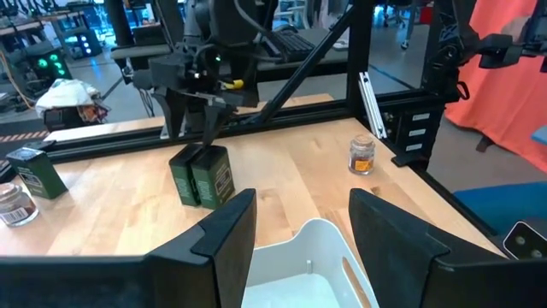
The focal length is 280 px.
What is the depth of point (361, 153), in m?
0.449
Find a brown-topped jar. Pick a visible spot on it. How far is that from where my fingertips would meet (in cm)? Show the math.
Where the fingertips would meet: pixel (301, 205), depth ≈ 11.0 cm
Brown-topped jar: pixel (18, 208), depth ≈ 40.8 cm
Ahead = object depth − fingertip depth = 40.8 − 11.0 = 29.8 cm
Right of the fingertips ≈ -39.3 cm
Down from the fingertips ≈ 5.7 cm
Distance = √(ahead² + right² + down²) = √(29.8² + (-39.3)² + 5.7²) = 49.6 cm
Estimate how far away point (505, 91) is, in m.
1.865
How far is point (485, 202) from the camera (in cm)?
70.5
